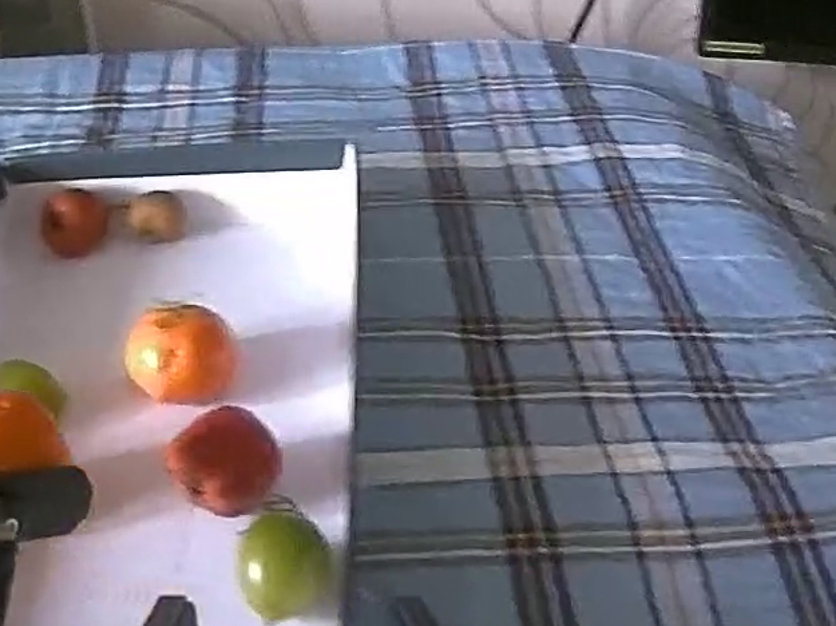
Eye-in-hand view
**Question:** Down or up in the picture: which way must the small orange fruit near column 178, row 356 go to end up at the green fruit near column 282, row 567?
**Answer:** down

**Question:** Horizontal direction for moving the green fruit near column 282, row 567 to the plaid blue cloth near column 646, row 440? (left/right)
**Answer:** right

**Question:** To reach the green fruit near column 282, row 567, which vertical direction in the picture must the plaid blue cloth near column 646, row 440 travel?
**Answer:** down

